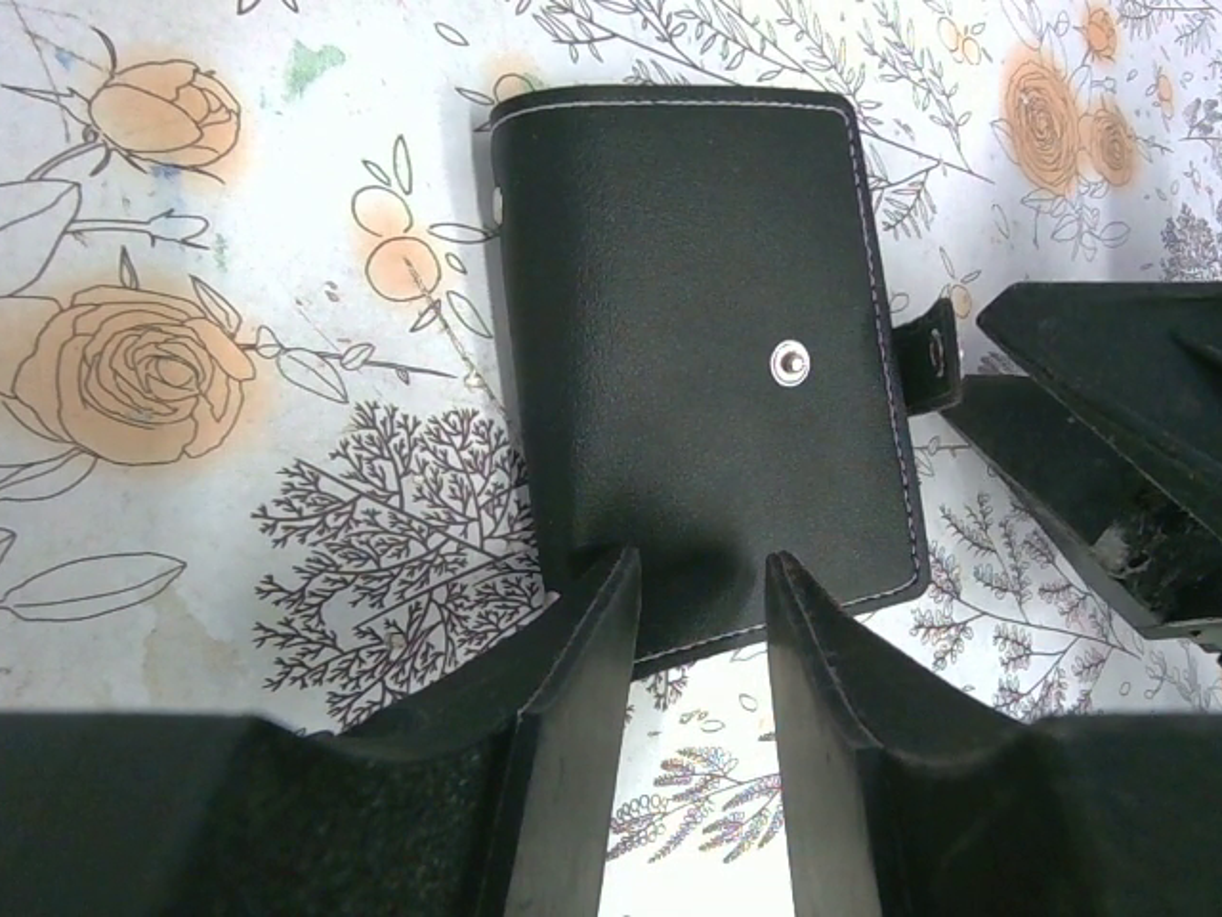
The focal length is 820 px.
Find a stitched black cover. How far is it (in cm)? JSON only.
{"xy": [688, 239], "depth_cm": 15.0}
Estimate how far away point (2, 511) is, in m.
0.11
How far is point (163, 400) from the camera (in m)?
0.12
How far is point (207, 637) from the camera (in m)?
0.12
